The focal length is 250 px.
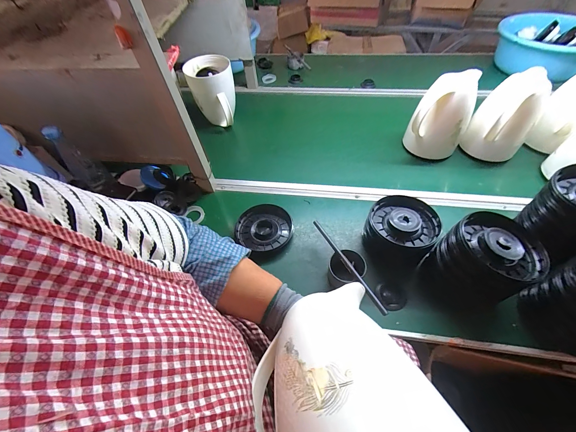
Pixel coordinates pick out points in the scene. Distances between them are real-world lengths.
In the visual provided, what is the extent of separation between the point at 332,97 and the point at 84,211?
859 millimetres

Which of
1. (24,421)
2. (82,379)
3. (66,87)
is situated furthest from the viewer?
(66,87)

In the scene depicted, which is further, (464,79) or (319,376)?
(464,79)

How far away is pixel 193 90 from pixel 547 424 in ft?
3.83

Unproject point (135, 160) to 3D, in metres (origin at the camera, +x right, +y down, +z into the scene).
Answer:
(-0.417, -0.153, 0.698)

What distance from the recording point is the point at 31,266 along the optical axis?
0.16 metres

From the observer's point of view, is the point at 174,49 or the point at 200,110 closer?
the point at 174,49

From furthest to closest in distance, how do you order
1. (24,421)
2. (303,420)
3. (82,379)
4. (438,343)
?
(438,343)
(303,420)
(82,379)
(24,421)

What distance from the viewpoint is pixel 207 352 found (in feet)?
0.80

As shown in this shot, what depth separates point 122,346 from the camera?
18.1 cm

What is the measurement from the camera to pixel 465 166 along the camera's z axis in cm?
73.2

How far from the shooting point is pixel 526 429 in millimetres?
547

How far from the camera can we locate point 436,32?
195.9cm

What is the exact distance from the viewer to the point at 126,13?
40.0 centimetres

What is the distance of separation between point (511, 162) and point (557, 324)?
0.47m

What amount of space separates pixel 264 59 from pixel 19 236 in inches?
43.40

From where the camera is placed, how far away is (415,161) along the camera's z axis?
0.74 metres

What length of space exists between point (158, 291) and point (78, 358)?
87 mm

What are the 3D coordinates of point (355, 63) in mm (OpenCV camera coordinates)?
(250, -564, 940)

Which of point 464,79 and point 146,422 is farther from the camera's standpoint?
point 464,79

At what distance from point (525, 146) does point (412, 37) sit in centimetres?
174.3

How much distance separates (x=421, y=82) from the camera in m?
1.00

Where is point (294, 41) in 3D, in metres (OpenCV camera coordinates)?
(0.051, -1.310, 1.912)
